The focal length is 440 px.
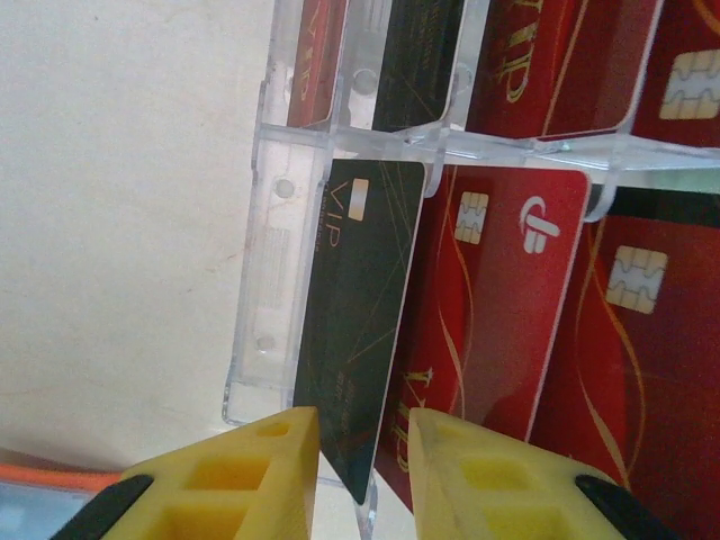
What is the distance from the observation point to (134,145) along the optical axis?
0.539 feet

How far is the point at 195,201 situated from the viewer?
16.8 cm

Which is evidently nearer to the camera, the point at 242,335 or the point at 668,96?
the point at 668,96

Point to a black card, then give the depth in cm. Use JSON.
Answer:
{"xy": [360, 326], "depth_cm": 11.4}

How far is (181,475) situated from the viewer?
64 mm

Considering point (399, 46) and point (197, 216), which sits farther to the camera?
point (197, 216)

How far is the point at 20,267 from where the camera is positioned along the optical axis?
173 millimetres

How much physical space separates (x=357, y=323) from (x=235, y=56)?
0.109 metres

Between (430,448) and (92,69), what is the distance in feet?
0.567

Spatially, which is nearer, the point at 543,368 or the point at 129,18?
the point at 543,368

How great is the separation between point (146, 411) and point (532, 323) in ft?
0.542

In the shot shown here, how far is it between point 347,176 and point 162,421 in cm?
13.3

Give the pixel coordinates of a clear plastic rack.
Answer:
[276,293]

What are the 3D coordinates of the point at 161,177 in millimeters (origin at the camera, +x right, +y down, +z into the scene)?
(-74, -35, 166)

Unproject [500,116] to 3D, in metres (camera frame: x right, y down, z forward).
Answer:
(0.032, -0.035, 0.100)

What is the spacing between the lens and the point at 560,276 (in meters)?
0.077

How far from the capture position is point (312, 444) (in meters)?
0.084

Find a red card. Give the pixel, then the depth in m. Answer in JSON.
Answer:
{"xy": [506, 326], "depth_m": 0.087}

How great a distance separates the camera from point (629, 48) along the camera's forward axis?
71 millimetres

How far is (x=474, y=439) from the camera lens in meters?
0.075
